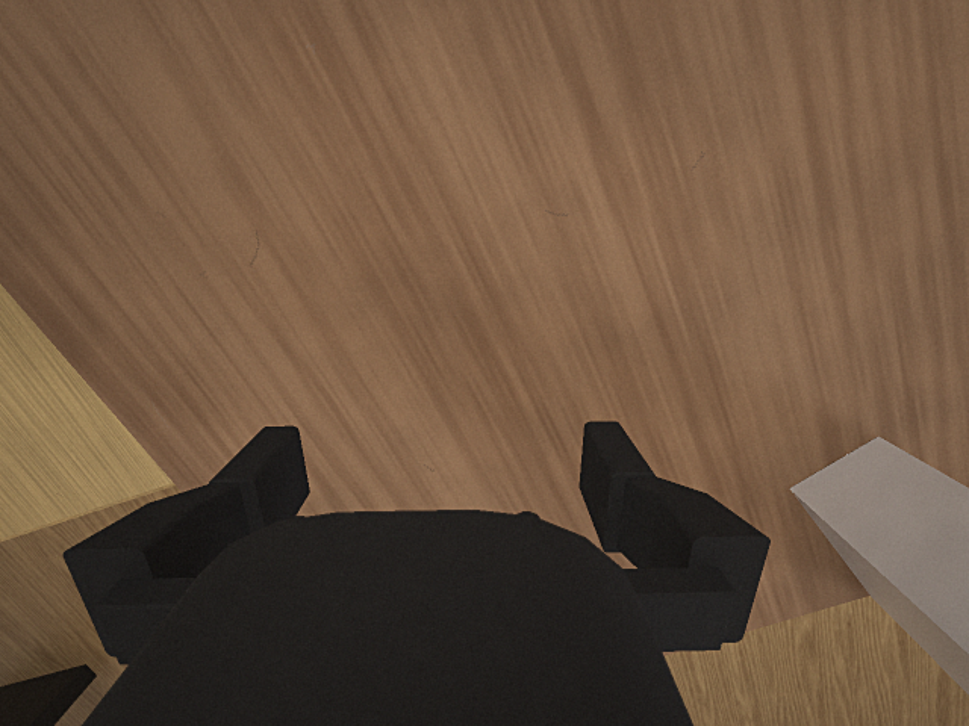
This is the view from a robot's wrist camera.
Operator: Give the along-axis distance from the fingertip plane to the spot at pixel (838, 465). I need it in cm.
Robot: 0.6 cm
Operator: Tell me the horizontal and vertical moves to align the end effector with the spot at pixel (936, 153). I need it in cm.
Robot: right: 12.2 cm / up: 7.9 cm
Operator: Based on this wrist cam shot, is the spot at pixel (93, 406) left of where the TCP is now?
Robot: yep
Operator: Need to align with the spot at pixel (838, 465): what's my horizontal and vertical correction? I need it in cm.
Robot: right: 12.2 cm / down: 0.8 cm
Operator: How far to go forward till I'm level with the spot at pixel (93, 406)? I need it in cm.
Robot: 1.9 cm
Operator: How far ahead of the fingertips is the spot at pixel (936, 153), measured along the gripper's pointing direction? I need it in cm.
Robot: 0.8 cm
